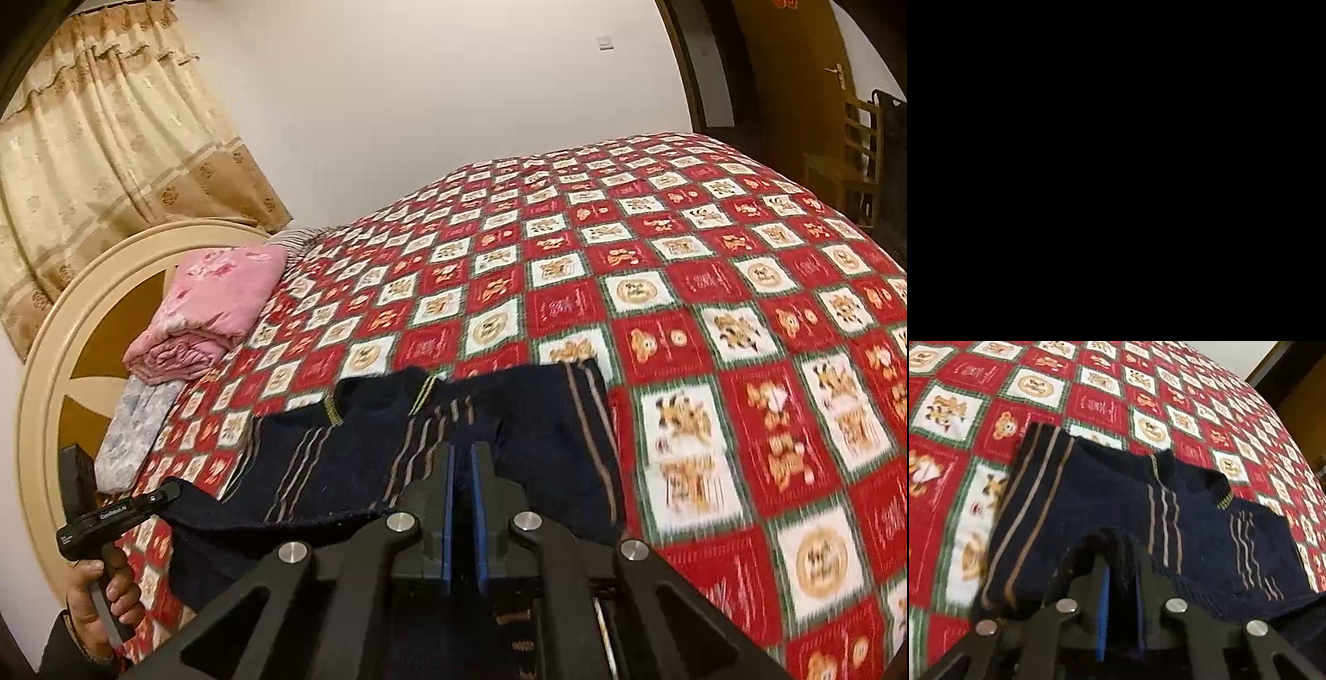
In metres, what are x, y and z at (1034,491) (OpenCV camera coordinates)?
(-0.076, -0.016, 0.232)

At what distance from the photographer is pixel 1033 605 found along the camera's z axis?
0.562ft

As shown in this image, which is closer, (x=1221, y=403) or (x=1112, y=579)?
(x=1112, y=579)

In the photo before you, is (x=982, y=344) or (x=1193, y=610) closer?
(x=1193, y=610)

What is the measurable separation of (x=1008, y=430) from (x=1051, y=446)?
0.224ft

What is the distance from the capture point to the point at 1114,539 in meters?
0.116

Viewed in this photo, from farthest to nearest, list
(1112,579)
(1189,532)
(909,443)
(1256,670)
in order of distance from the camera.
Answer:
(1189,532) > (909,443) > (1112,579) > (1256,670)

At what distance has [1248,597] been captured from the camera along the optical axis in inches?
11.58

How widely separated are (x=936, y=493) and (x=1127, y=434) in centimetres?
26.4

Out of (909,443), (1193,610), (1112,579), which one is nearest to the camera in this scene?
(1193,610)

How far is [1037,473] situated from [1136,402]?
27.2cm

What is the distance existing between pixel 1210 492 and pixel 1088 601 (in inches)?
13.27

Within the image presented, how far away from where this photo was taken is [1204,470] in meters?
0.395

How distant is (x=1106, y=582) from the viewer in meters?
0.095

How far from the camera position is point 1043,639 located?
64mm

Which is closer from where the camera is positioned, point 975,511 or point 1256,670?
point 1256,670

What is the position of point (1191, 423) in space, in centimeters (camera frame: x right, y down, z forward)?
(15.6, -18.3, 51.9)

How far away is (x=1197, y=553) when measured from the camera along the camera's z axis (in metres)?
0.281

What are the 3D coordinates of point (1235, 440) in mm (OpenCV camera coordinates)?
(287, -167, 575)

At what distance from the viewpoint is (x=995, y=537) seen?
0.194 metres

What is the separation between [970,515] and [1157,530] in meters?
0.182

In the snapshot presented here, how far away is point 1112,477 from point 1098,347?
1.337 feet

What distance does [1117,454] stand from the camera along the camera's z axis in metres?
0.308
